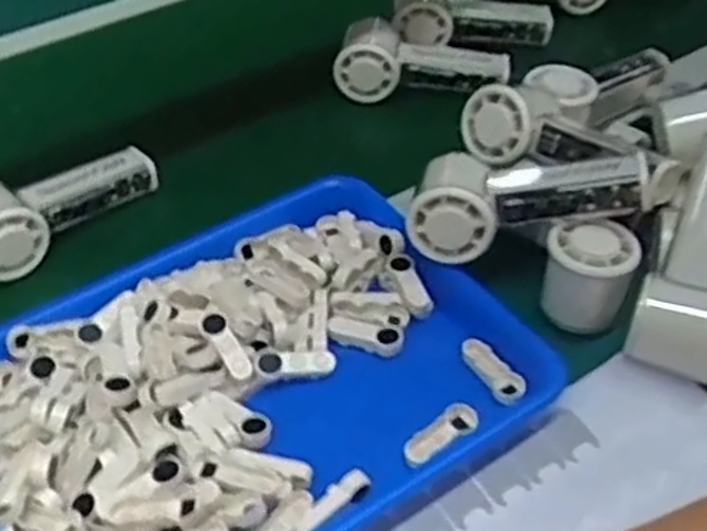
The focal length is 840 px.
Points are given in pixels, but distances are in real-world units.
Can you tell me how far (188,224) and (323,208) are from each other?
14.2 centimetres

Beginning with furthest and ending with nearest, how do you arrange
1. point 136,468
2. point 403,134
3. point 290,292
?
1. point 403,134
2. point 290,292
3. point 136,468

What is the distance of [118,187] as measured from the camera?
0.662 metres

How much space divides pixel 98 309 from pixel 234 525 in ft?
0.630

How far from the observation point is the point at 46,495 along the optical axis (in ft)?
1.531

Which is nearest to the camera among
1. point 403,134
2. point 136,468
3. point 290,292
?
point 136,468

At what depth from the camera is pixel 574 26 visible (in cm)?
87.6

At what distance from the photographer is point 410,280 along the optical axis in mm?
574

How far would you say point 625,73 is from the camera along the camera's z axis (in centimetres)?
71.6

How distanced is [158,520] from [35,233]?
0.259 meters

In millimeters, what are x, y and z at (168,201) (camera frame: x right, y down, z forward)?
(-152, -52, 691)

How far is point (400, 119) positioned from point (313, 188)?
18.1 cm

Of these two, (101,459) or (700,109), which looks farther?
(700,109)

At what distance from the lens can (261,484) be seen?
46.9 centimetres

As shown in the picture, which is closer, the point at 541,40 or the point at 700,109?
the point at 700,109

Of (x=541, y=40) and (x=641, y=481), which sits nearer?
(x=641, y=481)

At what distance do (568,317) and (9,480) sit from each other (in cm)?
35.4

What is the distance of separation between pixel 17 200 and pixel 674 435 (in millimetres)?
481

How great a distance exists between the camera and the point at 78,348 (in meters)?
0.539

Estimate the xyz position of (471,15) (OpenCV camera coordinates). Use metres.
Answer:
(0.113, -0.240, 0.801)

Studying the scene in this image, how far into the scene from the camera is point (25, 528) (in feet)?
1.493

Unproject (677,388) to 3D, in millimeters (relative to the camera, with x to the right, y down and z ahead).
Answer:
(201, 76, 518)

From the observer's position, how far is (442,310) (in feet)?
1.864
